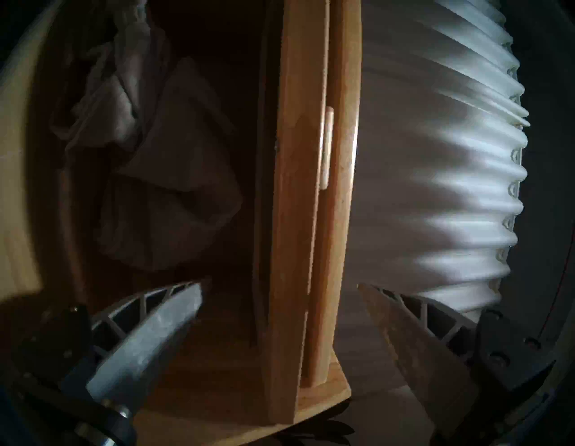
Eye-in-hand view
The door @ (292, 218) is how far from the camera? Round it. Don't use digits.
four inches
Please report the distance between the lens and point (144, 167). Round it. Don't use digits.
six inches
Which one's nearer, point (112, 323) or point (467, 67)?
point (112, 323)
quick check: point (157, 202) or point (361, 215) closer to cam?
point (157, 202)
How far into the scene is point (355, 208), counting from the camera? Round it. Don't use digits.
forty inches
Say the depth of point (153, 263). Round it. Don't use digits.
eight inches
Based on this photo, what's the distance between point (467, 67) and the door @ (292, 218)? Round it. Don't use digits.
sixty-two inches
